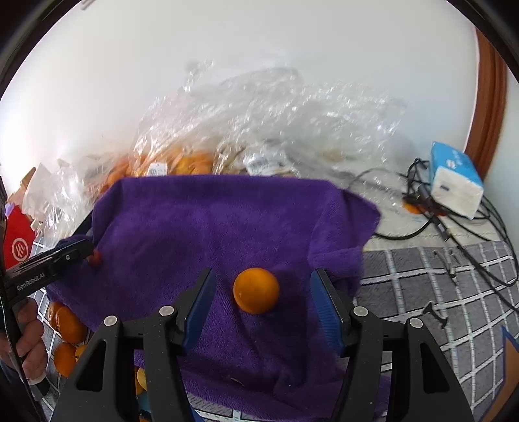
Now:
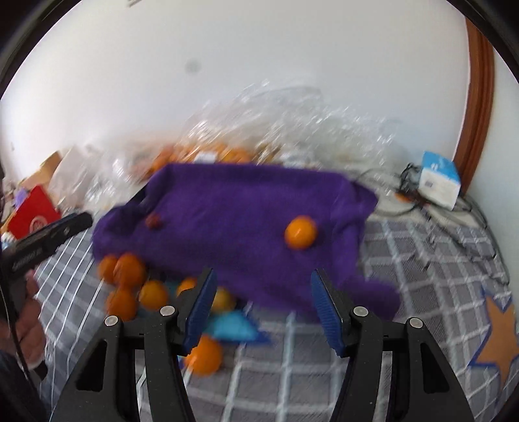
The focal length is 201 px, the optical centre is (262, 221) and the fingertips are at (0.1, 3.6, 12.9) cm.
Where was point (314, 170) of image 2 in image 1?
[289, 177]
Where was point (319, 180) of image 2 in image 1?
[295, 193]
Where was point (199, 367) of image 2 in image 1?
out of view
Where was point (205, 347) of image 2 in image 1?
out of view
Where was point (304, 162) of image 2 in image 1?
[276, 166]
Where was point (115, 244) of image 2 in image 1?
[58, 289]
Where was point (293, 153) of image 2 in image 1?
[260, 154]
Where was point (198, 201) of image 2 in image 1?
[143, 230]
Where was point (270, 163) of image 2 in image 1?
[230, 170]
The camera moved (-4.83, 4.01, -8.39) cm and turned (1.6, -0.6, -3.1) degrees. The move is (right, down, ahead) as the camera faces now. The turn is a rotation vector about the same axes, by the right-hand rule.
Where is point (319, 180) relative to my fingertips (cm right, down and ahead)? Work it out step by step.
Match in image 1: (295, 193)
Lens distortion: too large to triangulate
Depth ≈ 29.3 cm
Right of the camera ≈ 8.7 cm
Down from the camera ≈ -6.2 cm
Offset = (right, down, depth) - fingertips = (8.7, -6.2, 29.3) - (0.1, 3.6, 12.9) = (8.6, -9.8, 16.4) cm
Between the fingers? no
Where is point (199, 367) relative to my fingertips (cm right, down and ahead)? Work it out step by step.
Match in image 1: out of view, so can't triangulate
Depth ≈ 12.5 cm
Right of the camera ≈ -5.1 cm
Down from the camera ≈ 11.9 cm
Offset = (right, down, depth) - fingertips = (-5.1, 11.9, 12.5) - (0.1, 3.6, 12.9) = (-5.2, 8.3, -0.4) cm
Between the fingers? no
